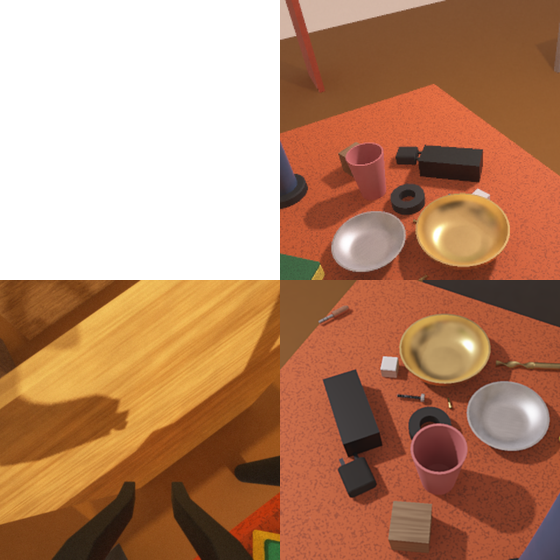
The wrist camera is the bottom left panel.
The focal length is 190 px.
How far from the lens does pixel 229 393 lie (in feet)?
1.401

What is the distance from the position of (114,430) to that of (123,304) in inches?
5.57

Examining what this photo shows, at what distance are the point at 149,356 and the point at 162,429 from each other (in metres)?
0.210

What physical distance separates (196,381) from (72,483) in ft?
0.788

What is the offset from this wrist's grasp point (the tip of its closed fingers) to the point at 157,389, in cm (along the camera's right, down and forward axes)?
(1.1, -8.5, 7.5)

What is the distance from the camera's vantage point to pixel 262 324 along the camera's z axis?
0.749ft

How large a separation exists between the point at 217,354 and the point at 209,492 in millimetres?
860

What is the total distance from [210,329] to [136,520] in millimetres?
996

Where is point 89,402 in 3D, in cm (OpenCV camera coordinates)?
(-4.1, -1.5, 15.7)

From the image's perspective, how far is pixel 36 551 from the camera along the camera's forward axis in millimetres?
1040

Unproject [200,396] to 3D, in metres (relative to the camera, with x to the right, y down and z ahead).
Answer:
(0.106, -0.041, 0.319)

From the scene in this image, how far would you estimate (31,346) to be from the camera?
1503 millimetres

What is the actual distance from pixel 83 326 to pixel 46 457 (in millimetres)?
130

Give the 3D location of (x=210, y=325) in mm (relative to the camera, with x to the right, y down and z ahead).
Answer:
(65, -86, 166)

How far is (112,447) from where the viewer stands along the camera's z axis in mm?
272

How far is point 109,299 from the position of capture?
1461 mm

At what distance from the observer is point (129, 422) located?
0.237m

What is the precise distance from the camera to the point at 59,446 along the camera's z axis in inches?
7.34

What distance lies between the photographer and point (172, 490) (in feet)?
0.397
